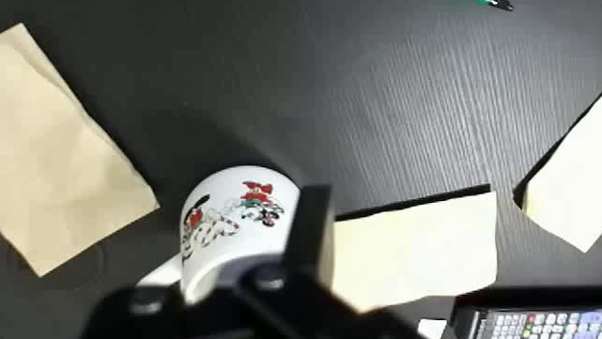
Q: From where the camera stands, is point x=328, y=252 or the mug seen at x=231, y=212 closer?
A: Point x=328, y=252 is the nearer one.
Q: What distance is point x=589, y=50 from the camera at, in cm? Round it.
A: The depth is 53 cm.
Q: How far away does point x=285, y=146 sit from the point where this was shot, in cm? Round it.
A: Maybe 54 cm.
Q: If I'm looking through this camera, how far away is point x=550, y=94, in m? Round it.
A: Estimated at 0.55 m.
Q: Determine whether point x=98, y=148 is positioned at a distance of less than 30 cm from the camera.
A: no
